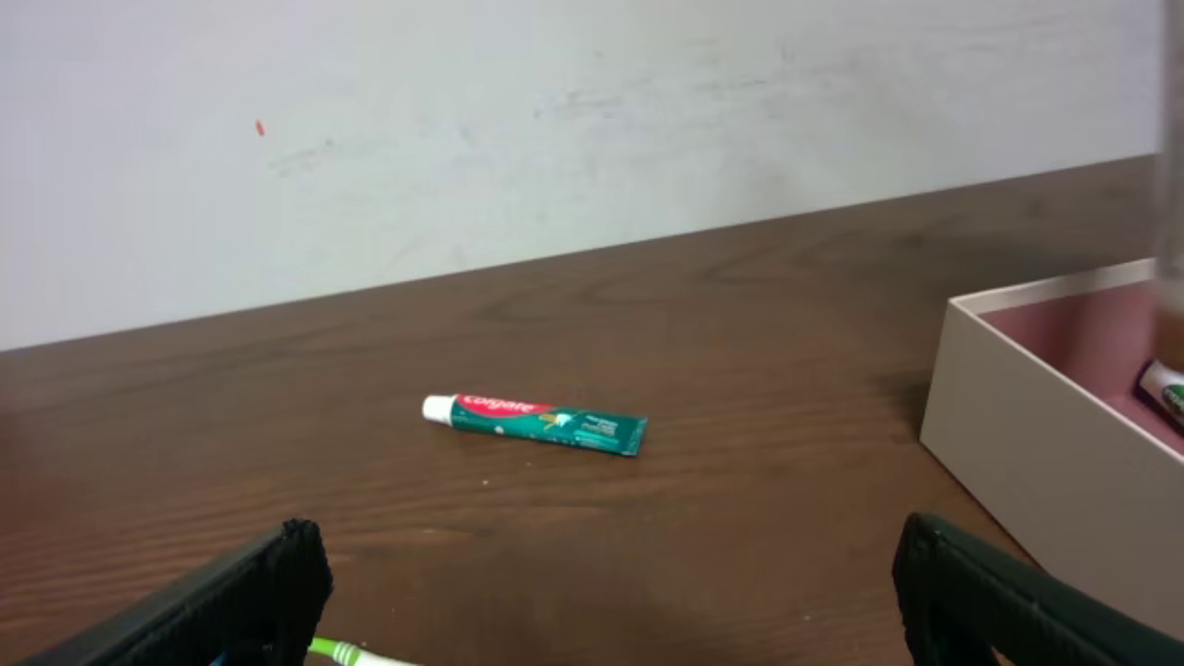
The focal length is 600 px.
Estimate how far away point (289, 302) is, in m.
0.61
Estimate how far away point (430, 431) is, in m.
0.40
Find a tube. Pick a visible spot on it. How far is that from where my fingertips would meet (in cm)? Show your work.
Where the fingertips would meet: pixel (591, 547), depth ≈ 9.5 cm
Tube: pixel (598, 431), depth ≈ 36.3 cm
Forward = object depth - fingertip depth = 36.3 - 9.5 = 26.8 cm
Right of the fingertips ≈ 0.2 cm
Down from the fingertips ≈ 2.5 cm
Total distance = √(forward² + right² + down²) = √(26.8² + 0.2² + 2.5²) = 26.9 cm
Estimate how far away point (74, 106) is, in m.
0.50
